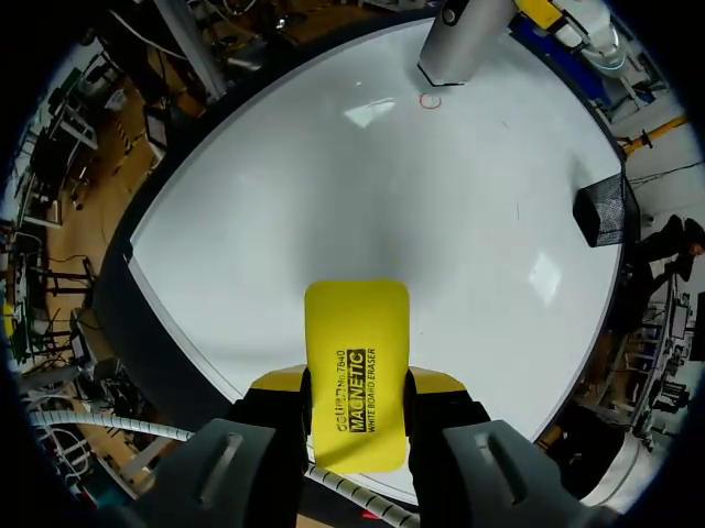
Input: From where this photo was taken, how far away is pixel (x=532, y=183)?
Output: 212 millimeters
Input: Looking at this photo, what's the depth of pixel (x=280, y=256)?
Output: 190 millimeters
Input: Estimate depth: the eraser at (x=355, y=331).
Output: 95 millimeters
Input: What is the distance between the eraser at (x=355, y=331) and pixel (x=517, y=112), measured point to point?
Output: 368 millimeters
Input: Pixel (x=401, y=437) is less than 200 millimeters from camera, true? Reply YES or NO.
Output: YES
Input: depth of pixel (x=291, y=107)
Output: 199 millimeters
